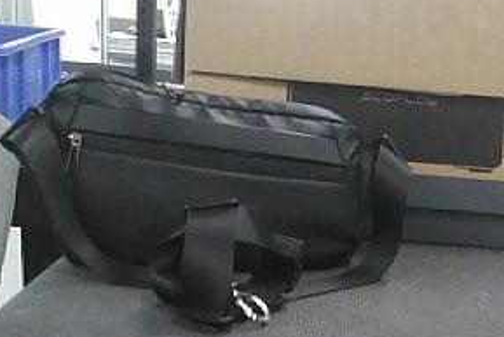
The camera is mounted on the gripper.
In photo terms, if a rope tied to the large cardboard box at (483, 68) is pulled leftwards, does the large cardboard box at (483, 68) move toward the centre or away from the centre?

toward the centre

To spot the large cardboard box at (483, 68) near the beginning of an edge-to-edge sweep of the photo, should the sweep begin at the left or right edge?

right

